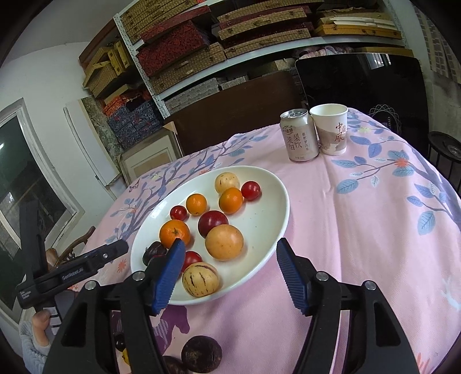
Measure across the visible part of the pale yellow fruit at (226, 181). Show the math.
Real size ≈ 4.1 cm
Endpoints: (214, 186), (237, 178)
Size in pixels = √((237 − 214)² + (186 − 178)²) = 24 px
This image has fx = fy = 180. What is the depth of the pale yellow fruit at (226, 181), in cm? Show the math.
Distance = focal length × real size / size in pixels = 180 × 4.1 / 24 = 30.7 cm
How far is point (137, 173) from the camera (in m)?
1.310
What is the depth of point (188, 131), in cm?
111.5
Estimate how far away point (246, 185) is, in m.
0.268
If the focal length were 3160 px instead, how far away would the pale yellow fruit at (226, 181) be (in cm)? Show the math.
Distance = focal length × real size / size in pixels = 3160 × 4.1 / 24 = 539.8 cm
